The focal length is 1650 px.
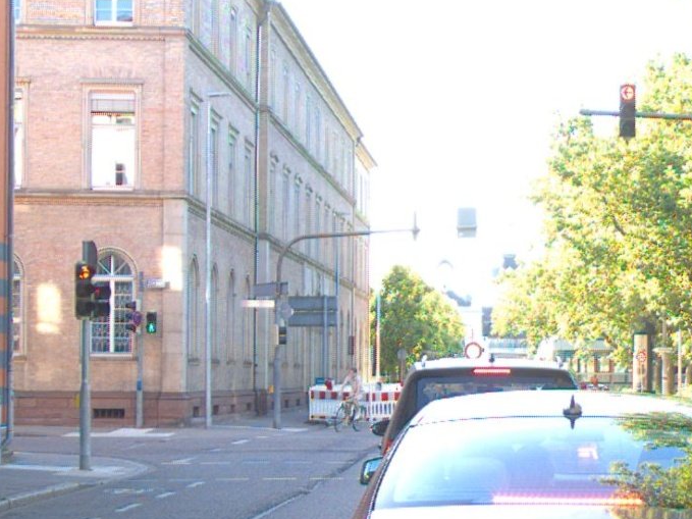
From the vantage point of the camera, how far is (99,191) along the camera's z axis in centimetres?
4567

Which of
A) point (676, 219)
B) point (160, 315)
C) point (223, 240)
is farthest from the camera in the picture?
point (676, 219)

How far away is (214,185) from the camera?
5061 centimetres

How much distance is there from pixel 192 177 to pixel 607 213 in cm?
2805

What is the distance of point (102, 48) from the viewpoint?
45.7 m

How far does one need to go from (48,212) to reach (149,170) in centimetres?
289

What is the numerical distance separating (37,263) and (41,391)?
325 cm

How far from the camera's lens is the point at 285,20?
59608 millimetres

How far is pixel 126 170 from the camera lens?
46.1m

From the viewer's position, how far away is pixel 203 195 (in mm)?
47877

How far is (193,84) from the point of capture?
4638 centimetres

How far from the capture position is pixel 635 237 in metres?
67.7

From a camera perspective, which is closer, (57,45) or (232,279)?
(57,45)

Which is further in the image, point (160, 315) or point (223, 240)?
point (223, 240)

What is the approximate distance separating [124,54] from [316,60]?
2229cm

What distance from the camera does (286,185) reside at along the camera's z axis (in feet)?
208

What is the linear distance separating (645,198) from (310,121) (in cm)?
1458

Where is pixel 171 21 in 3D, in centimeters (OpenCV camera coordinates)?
(-459, -604, 4552)

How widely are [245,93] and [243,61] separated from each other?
116cm

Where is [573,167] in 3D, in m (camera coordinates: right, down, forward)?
(9.81, -3.83, 70.99)

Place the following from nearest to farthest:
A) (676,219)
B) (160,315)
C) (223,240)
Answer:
1. (160,315)
2. (223,240)
3. (676,219)

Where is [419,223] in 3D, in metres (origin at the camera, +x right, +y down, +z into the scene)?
(2.16, -0.99, 48.45)

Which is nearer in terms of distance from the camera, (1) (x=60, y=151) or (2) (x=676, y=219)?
(1) (x=60, y=151)
